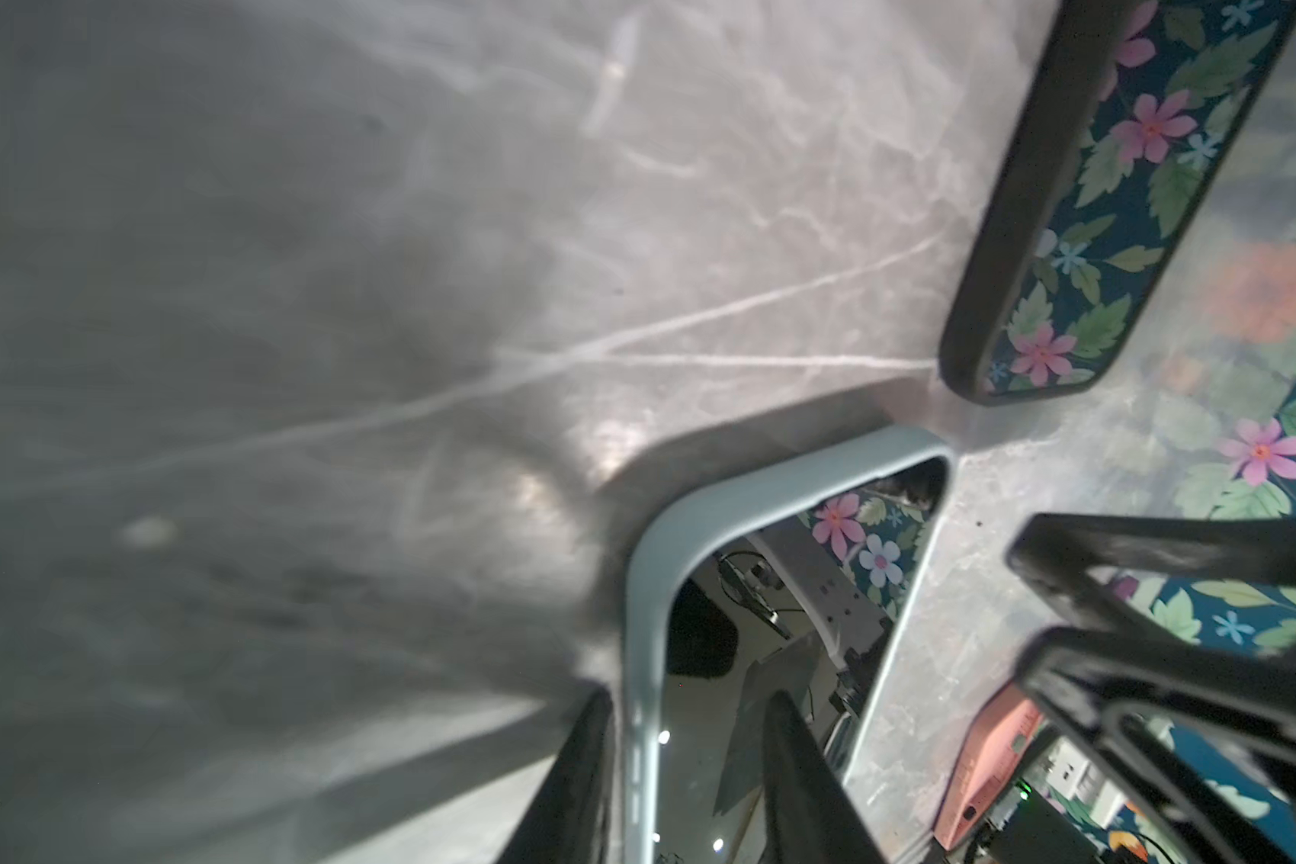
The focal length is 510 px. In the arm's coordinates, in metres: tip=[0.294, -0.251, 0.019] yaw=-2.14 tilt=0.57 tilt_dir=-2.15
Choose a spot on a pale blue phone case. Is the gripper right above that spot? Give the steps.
Pale blue phone case: at (647, 571)
Spot straight below the gripper: (682, 719)
Gap right in the image ≈ -0.004 m
Gap up in the image ≈ 0.034 m
Image right, in the arm's axes = (cos(yaw), sin(yaw)) = (cos(-2.14), sin(-2.14)) = (-0.539, -0.842)
Image up, in the arm's axes = (-sin(yaw), cos(yaw)) = (0.842, -0.539)
Move = gap right × image right + gap up × image up = -0.004 × (-0.539, -0.842) + 0.034 × (0.842, -0.539) = (0.031, -0.015) m
Goal = tip + move = (0.294, -0.251) + (0.031, -0.015) = (0.325, -0.266) m
Length of the move = √(0.031² + (-0.015)²) = 0.034 m
Lined up (within 0.02 m)? 0.034 ≥ 0.02, so no
